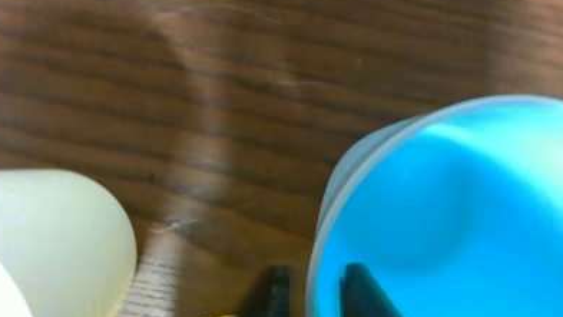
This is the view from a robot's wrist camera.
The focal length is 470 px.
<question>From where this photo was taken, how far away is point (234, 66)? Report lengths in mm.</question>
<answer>165 millimetres</answer>
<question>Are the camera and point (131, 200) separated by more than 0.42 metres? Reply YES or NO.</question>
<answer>NO</answer>
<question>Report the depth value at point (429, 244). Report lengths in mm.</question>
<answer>168 millimetres</answer>
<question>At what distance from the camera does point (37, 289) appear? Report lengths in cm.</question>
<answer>9.3 centimetres</answer>
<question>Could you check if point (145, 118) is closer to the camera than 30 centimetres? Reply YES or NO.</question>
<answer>YES</answer>
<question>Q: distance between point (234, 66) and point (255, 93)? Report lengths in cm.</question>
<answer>1.2 centimetres</answer>
